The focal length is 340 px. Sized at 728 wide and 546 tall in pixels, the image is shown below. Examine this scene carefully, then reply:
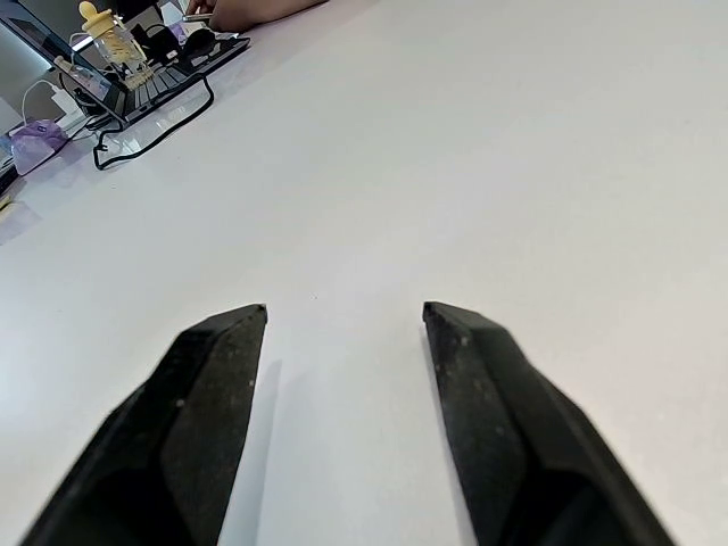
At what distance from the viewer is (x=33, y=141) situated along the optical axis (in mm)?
688

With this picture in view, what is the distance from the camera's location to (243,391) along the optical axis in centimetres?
8.4

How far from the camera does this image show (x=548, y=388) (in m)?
0.06

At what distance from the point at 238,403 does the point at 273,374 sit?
43mm

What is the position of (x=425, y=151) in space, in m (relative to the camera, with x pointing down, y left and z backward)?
(-0.074, -0.037, -0.183)

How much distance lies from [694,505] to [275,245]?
170 mm

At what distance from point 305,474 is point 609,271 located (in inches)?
4.32

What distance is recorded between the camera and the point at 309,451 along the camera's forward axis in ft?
0.33

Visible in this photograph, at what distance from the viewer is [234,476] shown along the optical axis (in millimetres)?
78

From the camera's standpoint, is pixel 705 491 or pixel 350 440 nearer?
pixel 705 491

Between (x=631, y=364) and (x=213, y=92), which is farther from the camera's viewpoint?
(x=213, y=92)

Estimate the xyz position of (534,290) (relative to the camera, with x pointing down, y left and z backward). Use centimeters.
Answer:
(-0.1, -5.7, -11.1)

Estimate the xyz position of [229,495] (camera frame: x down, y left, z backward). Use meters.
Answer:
(0.044, 0.028, -0.076)

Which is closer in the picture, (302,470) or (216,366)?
(216,366)

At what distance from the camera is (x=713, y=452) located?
7.3 cm

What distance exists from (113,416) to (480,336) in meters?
0.07

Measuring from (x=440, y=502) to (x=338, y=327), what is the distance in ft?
0.21

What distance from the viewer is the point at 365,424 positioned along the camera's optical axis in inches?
3.96

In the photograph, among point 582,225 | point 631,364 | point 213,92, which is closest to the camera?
point 631,364

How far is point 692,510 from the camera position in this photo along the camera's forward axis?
6.8 centimetres

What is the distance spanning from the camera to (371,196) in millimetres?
175

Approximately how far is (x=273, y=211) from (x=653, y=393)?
183 mm

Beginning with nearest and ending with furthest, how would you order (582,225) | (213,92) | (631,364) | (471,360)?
(471,360) → (631,364) → (582,225) → (213,92)
